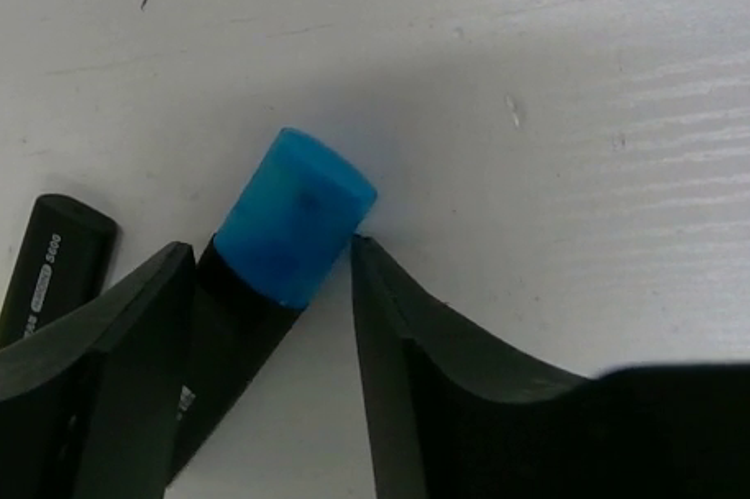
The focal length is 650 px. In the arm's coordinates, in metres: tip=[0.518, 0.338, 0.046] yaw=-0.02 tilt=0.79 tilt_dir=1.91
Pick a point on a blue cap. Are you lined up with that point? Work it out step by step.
Blue cap: pixel (301, 209)
Spot straight below the gripper: (272, 252)
Error right in the picture ≈ 0.010 m
Error up in the picture ≈ 0.012 m
Picture right, in the arm's axes = (cos(yaw), sin(yaw)) = (cos(-0.02), sin(-0.02)) = (1.000, -0.020)
Picture up, in the arm's axes = (-sin(yaw), cos(yaw)) = (0.020, 1.000)
Move = error right · picture right + error up · picture up = 0.010 · (1.000, -0.020) + 0.012 · (0.020, 1.000) = (0.010, 0.012) m
Target = tip + move = (0.518, 0.338) + (0.010, 0.012) = (0.528, 0.350) m
Length of the move = √(0.010² + 0.012²) = 0.016 m
Lined up (within 0.02 m)? 0.016 < 0.02, so yes
